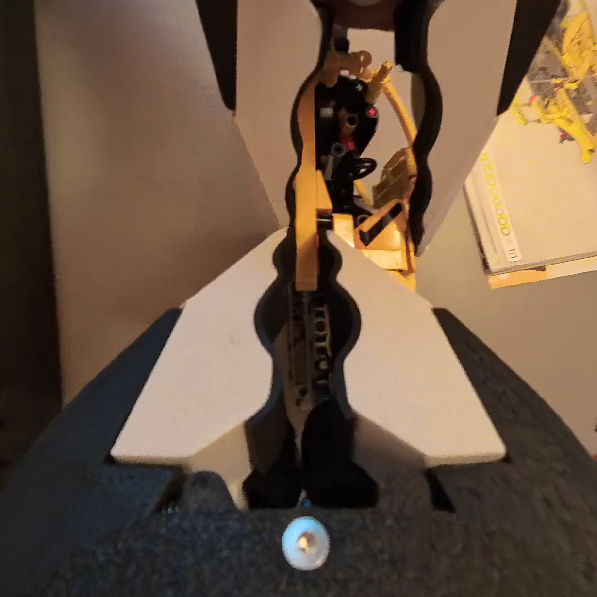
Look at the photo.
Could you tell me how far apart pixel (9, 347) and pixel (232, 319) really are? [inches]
8.2
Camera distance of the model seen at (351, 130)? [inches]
7.2
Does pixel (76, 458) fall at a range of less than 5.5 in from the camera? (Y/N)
Y
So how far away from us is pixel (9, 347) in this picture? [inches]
9.2
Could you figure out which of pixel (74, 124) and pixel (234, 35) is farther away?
pixel (74, 124)
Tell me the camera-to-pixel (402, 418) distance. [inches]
2.8
